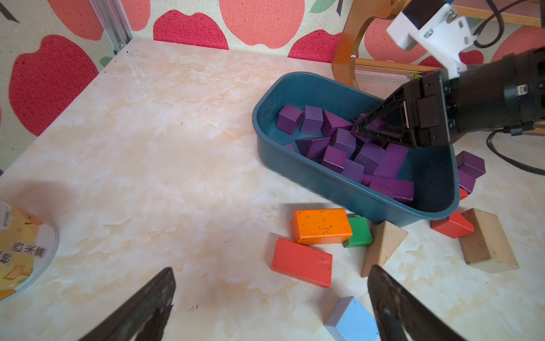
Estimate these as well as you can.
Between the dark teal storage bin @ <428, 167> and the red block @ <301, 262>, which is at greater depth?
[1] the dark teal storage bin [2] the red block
1
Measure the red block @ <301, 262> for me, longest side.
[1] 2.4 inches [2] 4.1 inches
1
